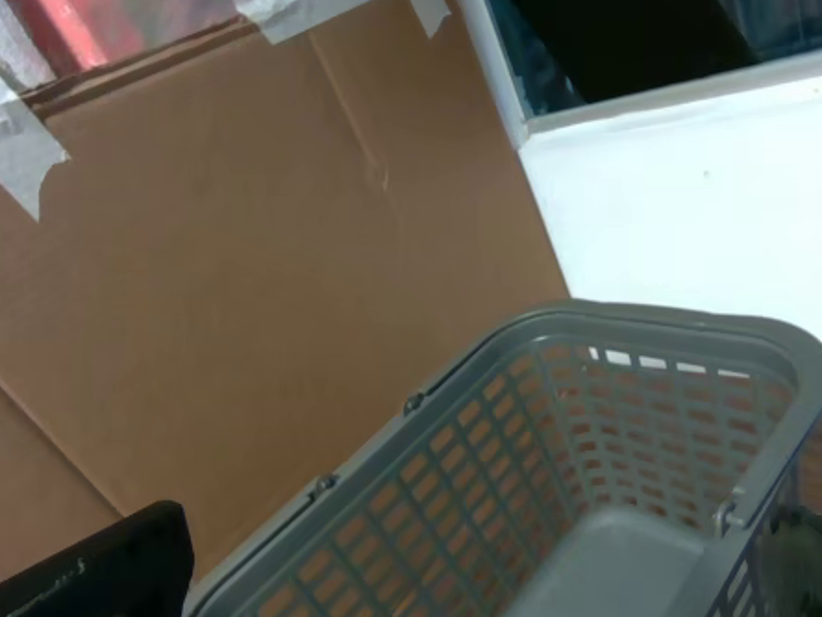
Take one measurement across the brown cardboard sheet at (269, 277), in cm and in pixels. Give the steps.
True size ≈ 59.4 cm
Edges: (5, 391), (519, 170)
Apparent size = √((519 − 5)² + (391 − 170)²) = 559 px
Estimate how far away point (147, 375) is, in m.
0.492
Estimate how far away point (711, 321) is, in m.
0.448
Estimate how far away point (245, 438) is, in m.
0.553
